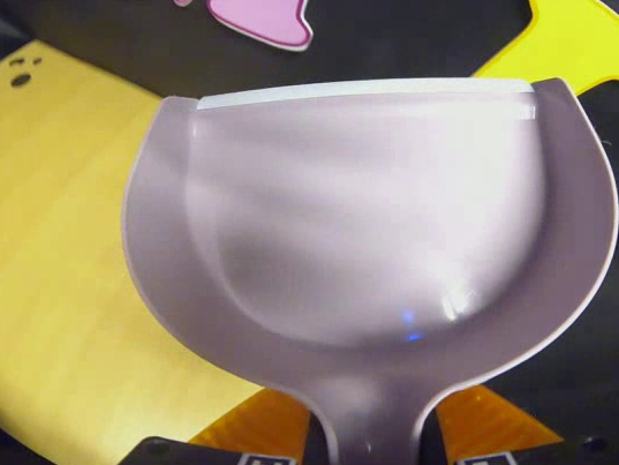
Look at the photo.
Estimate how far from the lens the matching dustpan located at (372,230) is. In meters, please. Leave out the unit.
0.14
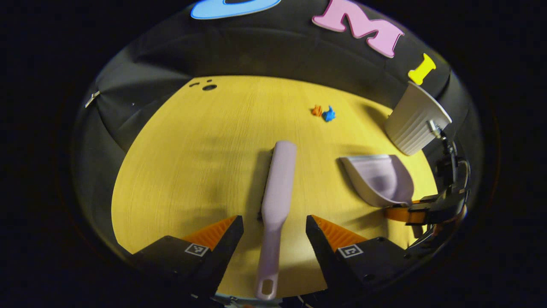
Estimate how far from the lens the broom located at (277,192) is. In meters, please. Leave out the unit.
0.16
